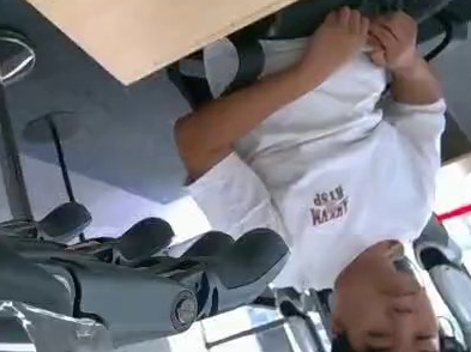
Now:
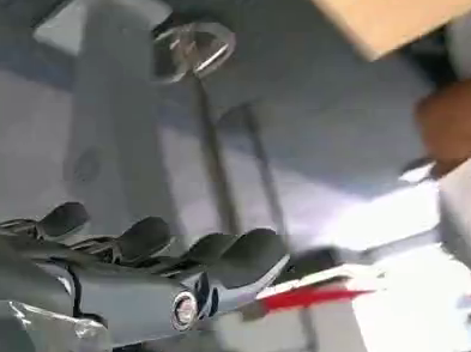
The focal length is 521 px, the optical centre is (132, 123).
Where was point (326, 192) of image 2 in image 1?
[129, 197]
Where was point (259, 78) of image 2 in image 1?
[62, 90]
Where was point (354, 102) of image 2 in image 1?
[149, 115]
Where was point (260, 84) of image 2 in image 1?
[63, 96]
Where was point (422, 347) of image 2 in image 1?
[207, 332]
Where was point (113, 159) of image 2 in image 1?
out of view
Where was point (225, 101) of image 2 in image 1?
[29, 110]
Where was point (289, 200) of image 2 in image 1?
[94, 206]
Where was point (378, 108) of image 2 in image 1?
[169, 121]
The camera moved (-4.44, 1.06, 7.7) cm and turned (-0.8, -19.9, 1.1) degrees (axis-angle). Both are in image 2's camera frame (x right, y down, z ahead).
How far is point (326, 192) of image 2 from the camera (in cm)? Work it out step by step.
In image 1: (129, 197)
Lens distortion: small
With the camera's turn undone = (129, 197) rotated by (0.8, 19.9, -1.1) degrees = (319, 192)
Disparity in x = 319 - 326 = -7 px, too small to triangulate
Depth by eye ~ 366.3 cm
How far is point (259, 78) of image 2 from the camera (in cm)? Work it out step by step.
In image 1: (62, 90)
Lens distortion: small
With the camera's turn undone = (62, 90) rotated by (0.8, 19.9, -1.1) degrees = (244, 82)
Disparity in x = 244 - 259 = -15 px
Pixels from centre = 244 - 132 = 112 px
Depth = (focal length * move right - pixels from centre * move ahead) / disparity = (521 * (-4.44) - 112 * 7.7) / (-15) = (-2313.24 - 862.4) / (-15) = -3175.64 / (-15) = 211.7 cm
